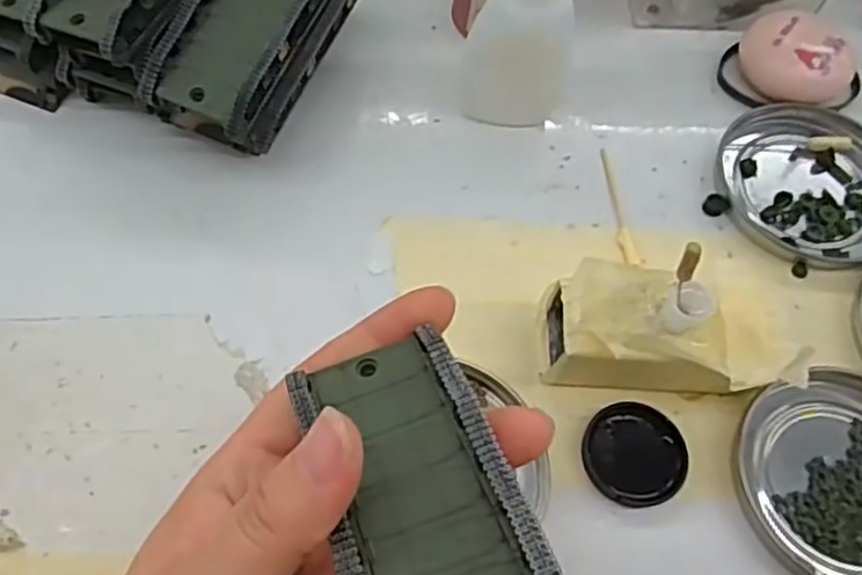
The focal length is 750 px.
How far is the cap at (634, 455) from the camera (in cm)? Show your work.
Opposite edges: (580, 454), (688, 454)
Actual size ≈ 3.8 cm
Size in the image = 688 - 580 = 108 px
Distance = focal length · actual size / size in the image = 750 · 3.8 / 108 = 26.4 cm
